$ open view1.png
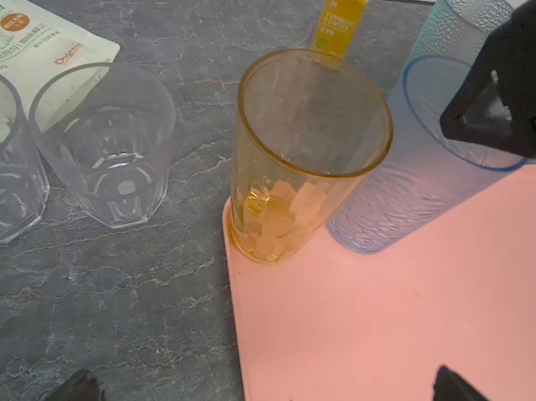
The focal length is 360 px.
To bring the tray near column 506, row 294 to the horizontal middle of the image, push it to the left.
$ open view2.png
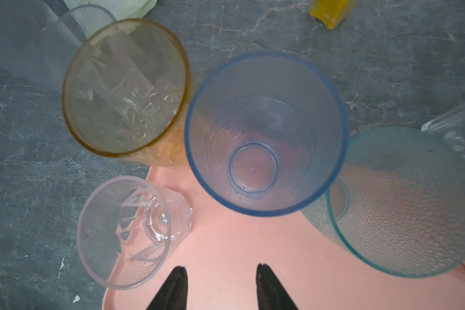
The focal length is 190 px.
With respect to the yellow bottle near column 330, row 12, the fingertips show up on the left side of the frame.
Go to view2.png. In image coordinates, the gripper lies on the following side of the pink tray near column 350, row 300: left.
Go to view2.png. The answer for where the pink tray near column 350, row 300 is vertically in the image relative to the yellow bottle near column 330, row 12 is down.
